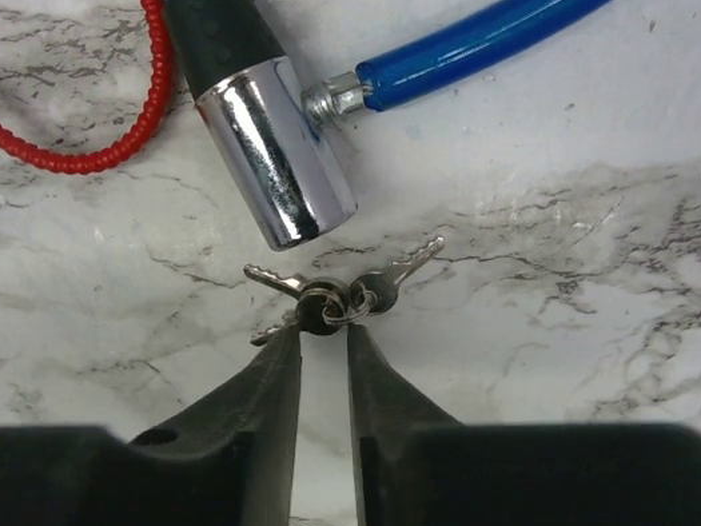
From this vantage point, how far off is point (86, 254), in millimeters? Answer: about 159 millimeters
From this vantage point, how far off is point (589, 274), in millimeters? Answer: about 147 millimeters
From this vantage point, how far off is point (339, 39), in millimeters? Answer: about 130 millimeters
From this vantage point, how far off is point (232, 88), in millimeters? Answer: about 114 millimeters
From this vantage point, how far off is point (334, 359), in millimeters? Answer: about 166 millimeters
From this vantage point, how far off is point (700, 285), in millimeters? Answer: about 145 millimeters
